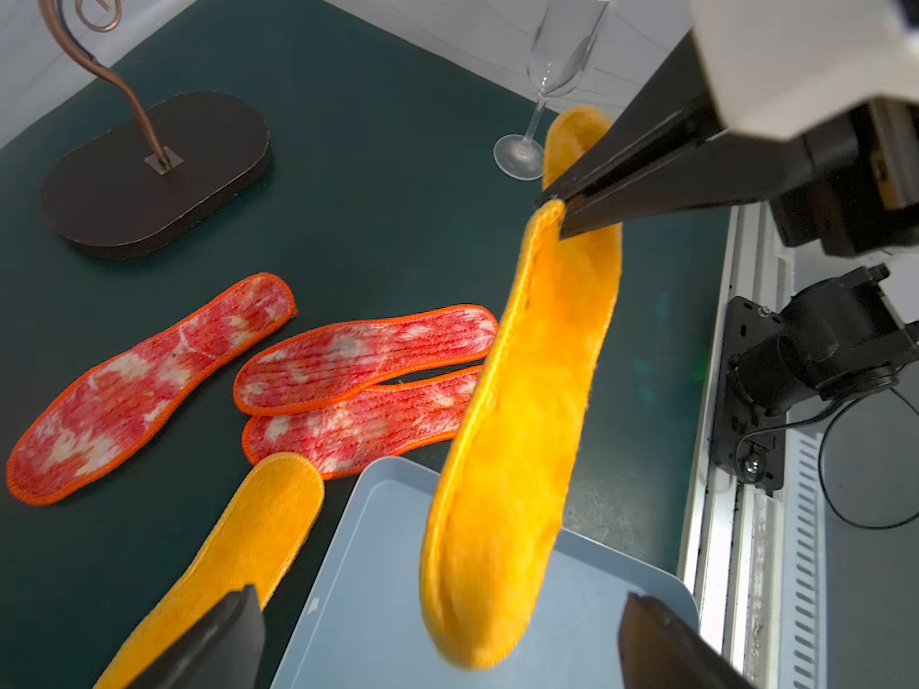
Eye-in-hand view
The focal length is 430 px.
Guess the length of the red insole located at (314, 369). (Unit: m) Approx. 0.240 meters
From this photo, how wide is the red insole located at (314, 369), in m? Approx. 0.059 meters
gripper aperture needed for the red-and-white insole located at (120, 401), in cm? Approx. 6.3 centimeters
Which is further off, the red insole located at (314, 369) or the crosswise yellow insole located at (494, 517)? The red insole
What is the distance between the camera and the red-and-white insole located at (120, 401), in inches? Approx. 13.3 inches
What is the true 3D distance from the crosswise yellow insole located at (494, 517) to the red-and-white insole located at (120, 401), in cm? Approx. 33.4 centimeters
